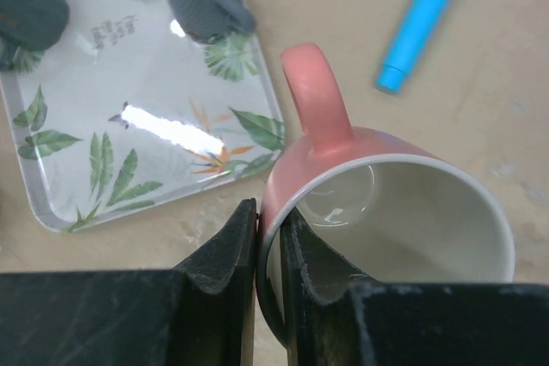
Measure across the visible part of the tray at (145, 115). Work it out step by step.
Real span ≈ 29.9 cm
Opposite edges: (4, 101), (247, 36)
Span in pixels = √((247 - 4)² + (101 - 36)²) = 252 px
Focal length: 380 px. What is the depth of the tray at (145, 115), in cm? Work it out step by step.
Depth = focal length × real span / span in pixels = 380 × 29.9 / 252 = 45.1 cm
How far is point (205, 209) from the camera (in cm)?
42.1
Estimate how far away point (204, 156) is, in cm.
42.0
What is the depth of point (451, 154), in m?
0.393
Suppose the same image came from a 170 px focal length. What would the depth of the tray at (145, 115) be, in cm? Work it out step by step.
Depth = focal length × real span / span in pixels = 170 × 29.9 / 252 = 20.2 cm
